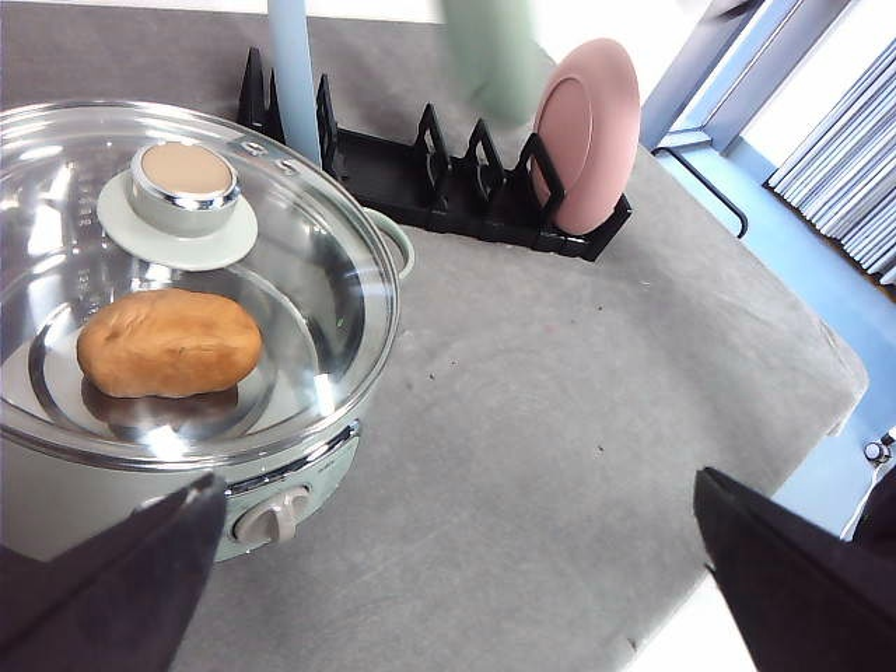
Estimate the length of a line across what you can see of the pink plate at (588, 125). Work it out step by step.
Physical size ~ 19.4 cm
Edge pixels: (587, 41), (587, 233)
Size in the image = 233 - 41 = 192 px
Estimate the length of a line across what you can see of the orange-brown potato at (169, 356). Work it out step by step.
Physical size ~ 6.1 cm
Edge pixels: (169, 289), (169, 396)
Size in the image = 396 - 289 = 107 px
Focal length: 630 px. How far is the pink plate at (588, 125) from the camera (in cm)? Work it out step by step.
Depth = focal length * physical size / size in the image = 630 * 19.4 / 192 = 63.7 cm
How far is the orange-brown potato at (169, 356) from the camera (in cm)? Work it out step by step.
Depth = focal length * physical size / size in the image = 630 * 6.1 / 107 = 35.9 cm
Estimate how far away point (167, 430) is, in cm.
37.1
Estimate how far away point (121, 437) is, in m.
0.360
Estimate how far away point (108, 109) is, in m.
0.373
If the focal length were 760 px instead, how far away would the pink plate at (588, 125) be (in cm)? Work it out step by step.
Depth = focal length * physical size / size in the image = 760 * 19.4 / 192 = 76.8 cm
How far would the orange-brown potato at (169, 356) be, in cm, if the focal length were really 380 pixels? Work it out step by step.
Depth = focal length * physical size / size in the image = 380 * 6.1 / 107 = 21.7 cm
